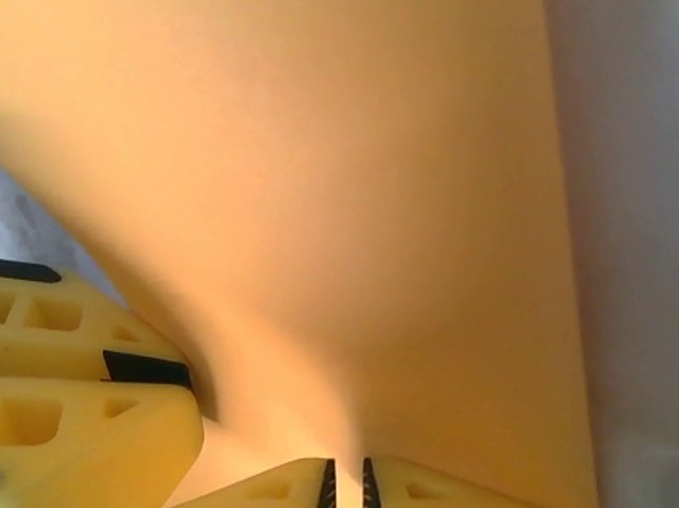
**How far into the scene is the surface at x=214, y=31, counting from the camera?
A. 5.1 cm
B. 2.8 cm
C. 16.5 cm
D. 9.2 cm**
D. 9.2 cm

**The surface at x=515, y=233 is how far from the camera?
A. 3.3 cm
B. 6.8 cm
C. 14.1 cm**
B. 6.8 cm

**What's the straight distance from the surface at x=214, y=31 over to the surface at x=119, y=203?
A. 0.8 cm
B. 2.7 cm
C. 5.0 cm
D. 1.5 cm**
C. 5.0 cm

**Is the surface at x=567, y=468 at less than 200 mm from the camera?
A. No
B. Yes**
B. Yes

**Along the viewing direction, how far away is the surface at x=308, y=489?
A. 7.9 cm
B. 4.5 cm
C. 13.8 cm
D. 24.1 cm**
A. 7.9 cm

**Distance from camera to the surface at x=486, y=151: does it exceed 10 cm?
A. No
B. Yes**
A. No

